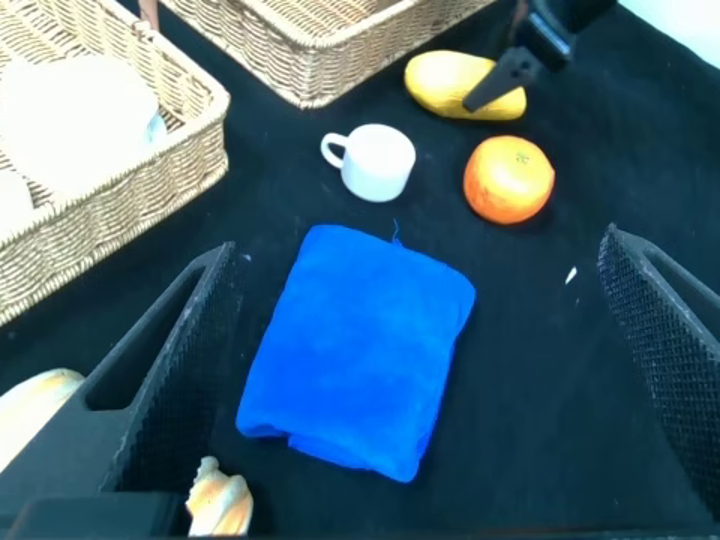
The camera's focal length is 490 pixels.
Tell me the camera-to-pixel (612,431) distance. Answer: about 33.3 cm
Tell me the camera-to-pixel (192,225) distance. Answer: about 35.7 cm
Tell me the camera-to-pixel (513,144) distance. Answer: about 39.7 cm
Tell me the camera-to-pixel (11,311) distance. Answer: about 29.5 cm
